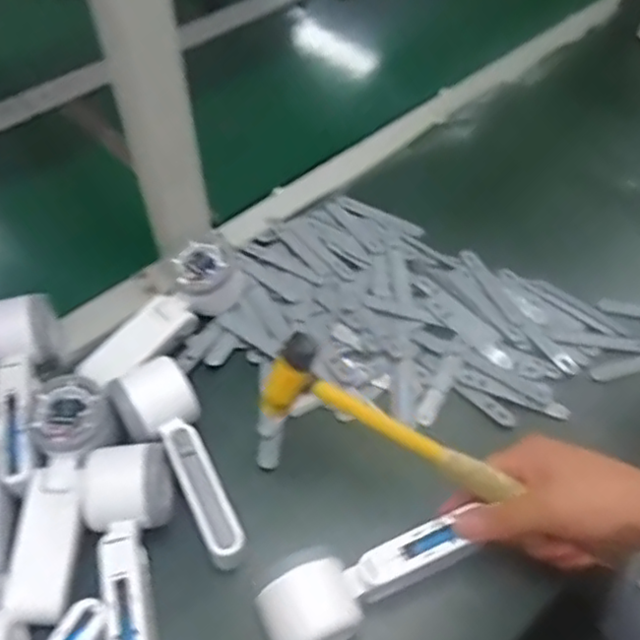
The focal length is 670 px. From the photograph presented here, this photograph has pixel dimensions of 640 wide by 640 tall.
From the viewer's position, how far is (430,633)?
17.57 inches

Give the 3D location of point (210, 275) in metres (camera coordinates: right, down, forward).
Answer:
(-0.094, -0.038, 0.572)

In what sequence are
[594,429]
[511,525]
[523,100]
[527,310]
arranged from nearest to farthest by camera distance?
[511,525] → [594,429] → [527,310] → [523,100]

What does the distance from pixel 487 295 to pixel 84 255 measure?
1.695 feet

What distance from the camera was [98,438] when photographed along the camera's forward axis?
484 millimetres

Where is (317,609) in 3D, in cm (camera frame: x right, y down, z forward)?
(-0.2, 18.2, 41.9)

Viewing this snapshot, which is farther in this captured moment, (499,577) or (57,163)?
(57,163)

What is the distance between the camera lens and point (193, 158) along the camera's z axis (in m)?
0.539

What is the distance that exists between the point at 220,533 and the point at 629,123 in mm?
703

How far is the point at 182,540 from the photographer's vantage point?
472mm

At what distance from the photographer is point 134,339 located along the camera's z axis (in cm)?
55.8

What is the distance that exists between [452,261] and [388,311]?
96 mm

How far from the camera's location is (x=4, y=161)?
795 millimetres

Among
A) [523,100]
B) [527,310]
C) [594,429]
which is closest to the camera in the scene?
[594,429]

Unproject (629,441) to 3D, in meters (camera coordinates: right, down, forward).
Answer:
(0.253, 0.099, 0.545)

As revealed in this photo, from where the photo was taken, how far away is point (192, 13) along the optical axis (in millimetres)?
1102

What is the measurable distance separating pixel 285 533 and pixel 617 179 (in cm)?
54.8

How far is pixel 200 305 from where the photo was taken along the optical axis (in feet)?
1.936

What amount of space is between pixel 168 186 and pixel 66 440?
8.42 inches

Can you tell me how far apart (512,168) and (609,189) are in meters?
0.108

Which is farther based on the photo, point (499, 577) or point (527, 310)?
point (527, 310)

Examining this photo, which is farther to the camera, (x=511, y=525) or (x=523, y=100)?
(x=523, y=100)

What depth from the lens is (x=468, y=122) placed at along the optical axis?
772 mm
